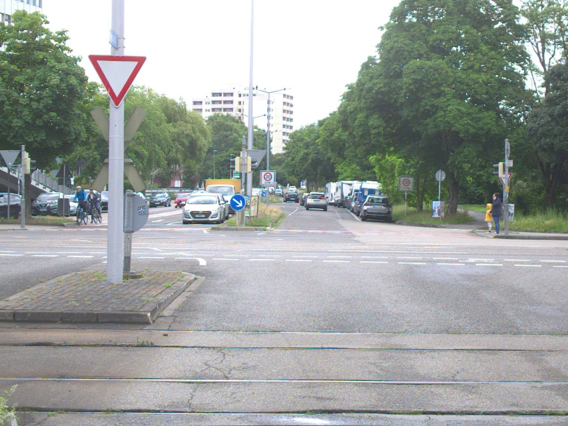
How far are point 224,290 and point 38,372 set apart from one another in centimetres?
720

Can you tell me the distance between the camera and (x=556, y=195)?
69827mm

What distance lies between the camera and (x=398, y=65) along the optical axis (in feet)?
224

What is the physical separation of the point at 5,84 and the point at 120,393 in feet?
142

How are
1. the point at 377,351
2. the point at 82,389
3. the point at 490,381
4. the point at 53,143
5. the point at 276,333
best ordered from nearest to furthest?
the point at 82,389, the point at 490,381, the point at 377,351, the point at 276,333, the point at 53,143

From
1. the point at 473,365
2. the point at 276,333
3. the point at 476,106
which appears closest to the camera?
the point at 473,365

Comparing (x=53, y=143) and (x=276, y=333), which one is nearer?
(x=276, y=333)

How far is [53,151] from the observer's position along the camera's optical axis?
5257 centimetres

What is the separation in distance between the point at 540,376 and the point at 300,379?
2.07 meters

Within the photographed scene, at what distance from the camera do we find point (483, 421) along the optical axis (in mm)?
8201

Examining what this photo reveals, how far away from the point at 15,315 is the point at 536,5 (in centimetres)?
6162

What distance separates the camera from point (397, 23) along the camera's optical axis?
234ft

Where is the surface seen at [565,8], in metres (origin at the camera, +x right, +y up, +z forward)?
(14.61, 10.54, 63.15)

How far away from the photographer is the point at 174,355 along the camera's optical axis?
36.7 ft

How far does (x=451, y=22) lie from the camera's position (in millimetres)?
66483

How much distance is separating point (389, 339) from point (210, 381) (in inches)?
137

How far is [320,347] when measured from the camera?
11985 millimetres

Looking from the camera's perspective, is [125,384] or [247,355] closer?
[125,384]

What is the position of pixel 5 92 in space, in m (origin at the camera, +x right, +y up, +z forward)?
(-11.60, 4.99, 50.58)

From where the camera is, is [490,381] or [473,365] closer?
[490,381]

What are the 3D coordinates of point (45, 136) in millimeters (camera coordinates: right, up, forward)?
(-9968, 3192, 50925)

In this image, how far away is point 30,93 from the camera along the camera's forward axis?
50537mm

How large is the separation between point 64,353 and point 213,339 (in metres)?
1.78
